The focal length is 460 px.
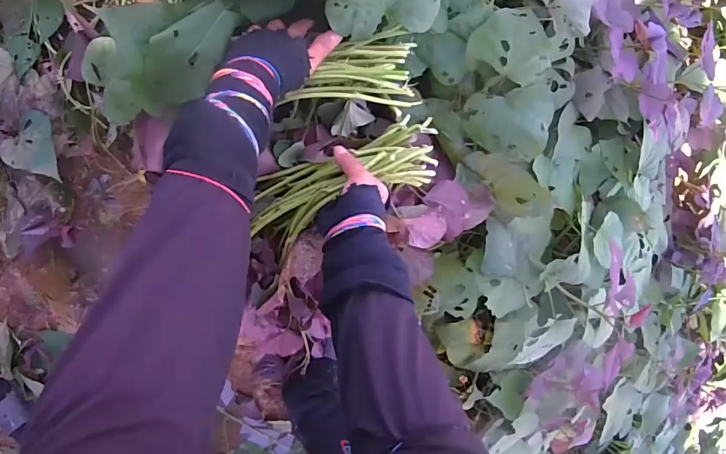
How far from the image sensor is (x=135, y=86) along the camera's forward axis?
44.2cm

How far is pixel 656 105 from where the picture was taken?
58.8 cm

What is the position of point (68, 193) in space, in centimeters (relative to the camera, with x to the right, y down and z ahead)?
(-49.5, -5.3, 66.1)

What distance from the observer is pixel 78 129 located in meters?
0.608

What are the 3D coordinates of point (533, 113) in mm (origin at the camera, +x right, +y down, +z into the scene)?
(213, -141, 537)

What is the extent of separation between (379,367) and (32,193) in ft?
2.080

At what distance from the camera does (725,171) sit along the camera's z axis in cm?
83.1

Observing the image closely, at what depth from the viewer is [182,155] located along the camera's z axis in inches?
12.56

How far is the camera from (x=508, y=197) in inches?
22.37

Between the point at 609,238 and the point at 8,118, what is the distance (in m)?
0.935

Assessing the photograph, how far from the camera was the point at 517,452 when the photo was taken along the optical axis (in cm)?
61.5

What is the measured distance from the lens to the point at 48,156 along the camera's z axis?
1.874 feet

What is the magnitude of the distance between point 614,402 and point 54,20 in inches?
46.43

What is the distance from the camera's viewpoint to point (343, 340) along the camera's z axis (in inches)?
15.14

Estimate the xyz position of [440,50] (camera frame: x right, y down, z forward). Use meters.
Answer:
(0.097, -0.220, 0.543)
